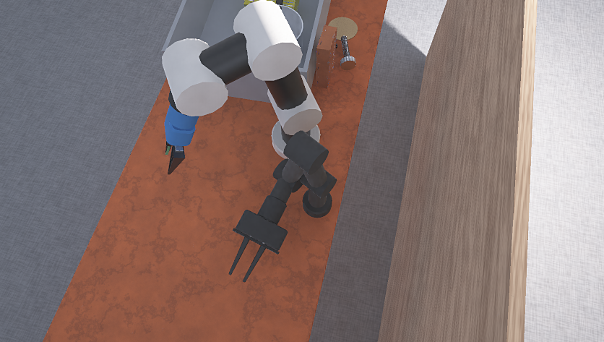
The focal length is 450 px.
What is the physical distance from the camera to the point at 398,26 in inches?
89.48

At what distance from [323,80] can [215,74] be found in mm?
523

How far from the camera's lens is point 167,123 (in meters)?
0.987

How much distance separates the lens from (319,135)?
48.98 inches

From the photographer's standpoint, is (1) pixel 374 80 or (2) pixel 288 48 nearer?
(2) pixel 288 48

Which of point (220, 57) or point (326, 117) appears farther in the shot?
point (326, 117)

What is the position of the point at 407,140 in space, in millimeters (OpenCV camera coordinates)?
(472, -135, 1987)

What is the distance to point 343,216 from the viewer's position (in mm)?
1836

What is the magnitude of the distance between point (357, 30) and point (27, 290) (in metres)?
1.566

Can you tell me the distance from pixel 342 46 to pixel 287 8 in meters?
0.205

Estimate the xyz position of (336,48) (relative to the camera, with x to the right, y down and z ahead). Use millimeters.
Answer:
(109, -388, 1417)

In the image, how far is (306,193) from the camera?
116.7cm

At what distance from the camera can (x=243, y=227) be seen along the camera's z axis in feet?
3.360

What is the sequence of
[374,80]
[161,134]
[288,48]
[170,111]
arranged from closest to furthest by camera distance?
[288,48] < [170,111] < [161,134] < [374,80]

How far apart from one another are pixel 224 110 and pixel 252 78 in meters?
0.147

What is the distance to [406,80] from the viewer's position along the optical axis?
2.127 meters

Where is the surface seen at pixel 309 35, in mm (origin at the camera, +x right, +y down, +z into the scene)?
(24, -439, 1439)

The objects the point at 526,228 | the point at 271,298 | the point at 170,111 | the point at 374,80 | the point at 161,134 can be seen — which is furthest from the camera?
the point at 374,80

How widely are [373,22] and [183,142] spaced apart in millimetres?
805

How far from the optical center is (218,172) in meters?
1.234

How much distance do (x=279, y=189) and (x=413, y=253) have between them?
48.0cm

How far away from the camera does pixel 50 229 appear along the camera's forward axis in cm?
182.3
